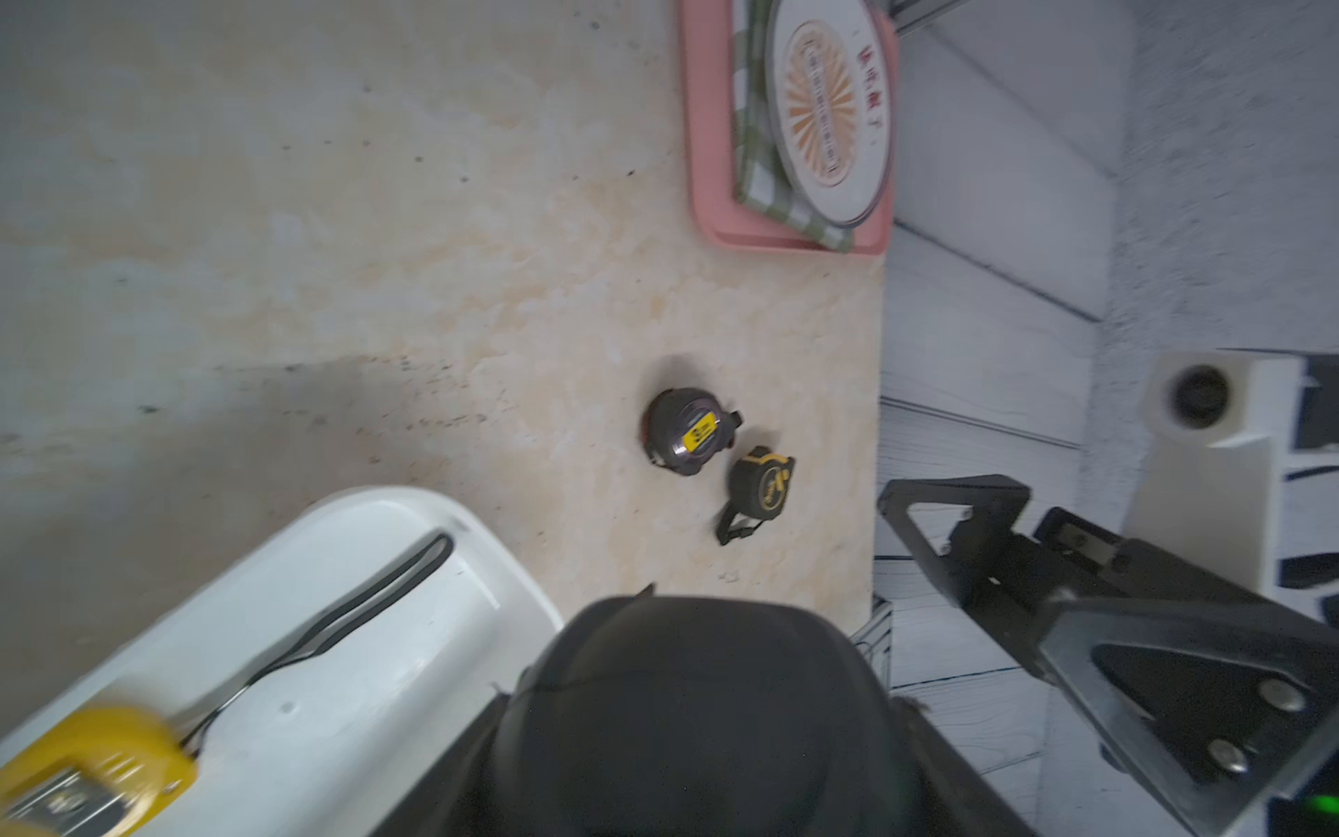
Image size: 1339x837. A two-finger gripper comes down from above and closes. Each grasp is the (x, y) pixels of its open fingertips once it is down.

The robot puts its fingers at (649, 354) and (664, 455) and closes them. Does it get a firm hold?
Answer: No

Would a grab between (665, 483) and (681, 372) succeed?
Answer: Yes

